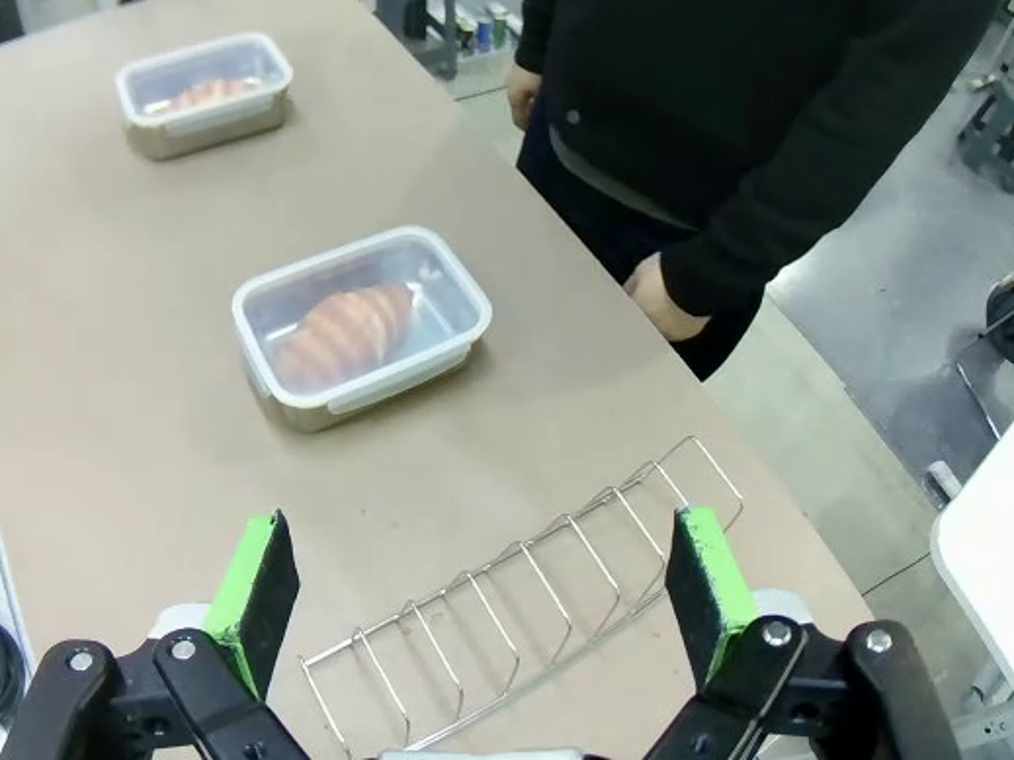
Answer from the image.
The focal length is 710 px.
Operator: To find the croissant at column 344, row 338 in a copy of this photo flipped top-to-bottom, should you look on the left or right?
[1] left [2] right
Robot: [1] left
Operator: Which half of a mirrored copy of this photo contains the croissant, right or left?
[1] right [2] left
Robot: [1] right
